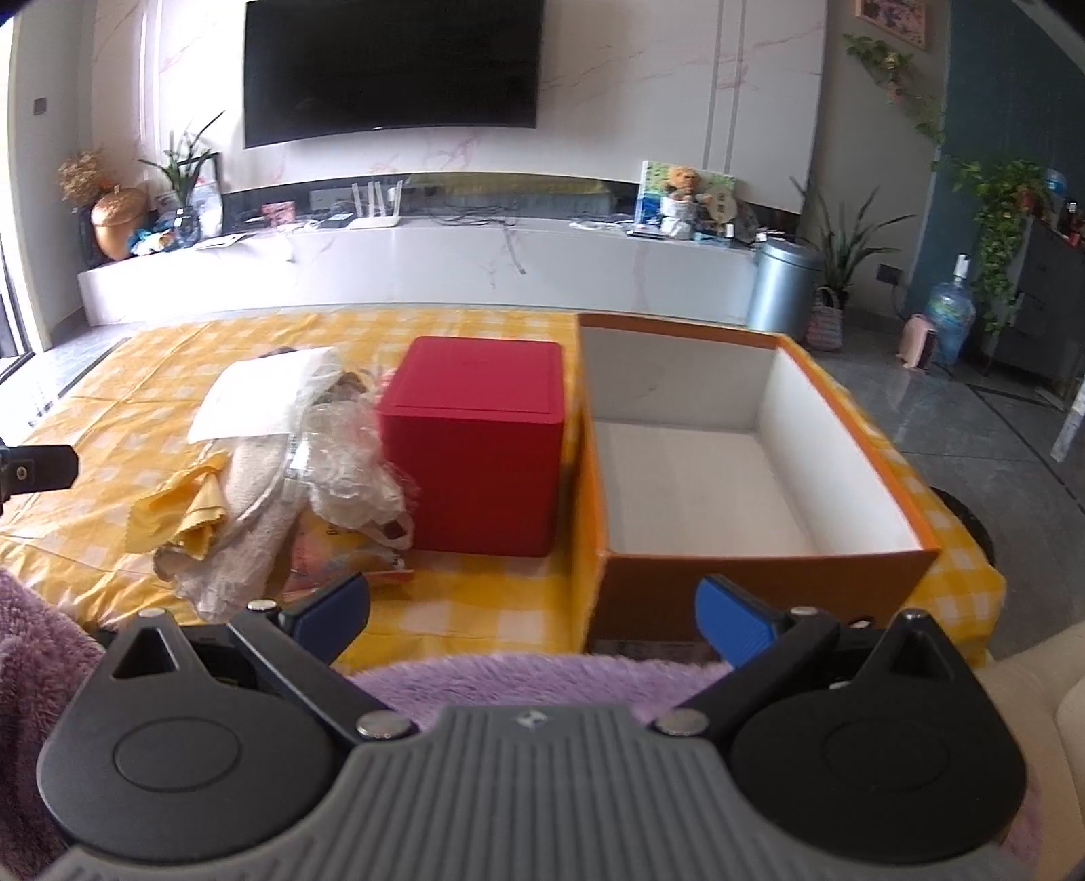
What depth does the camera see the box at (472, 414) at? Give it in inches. 12.0
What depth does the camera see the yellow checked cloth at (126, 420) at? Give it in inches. 18.9
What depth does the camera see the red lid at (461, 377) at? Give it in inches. 13.5
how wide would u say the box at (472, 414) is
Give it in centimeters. 11.2
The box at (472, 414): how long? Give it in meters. 0.161
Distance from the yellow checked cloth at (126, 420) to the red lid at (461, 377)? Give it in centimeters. 47.9
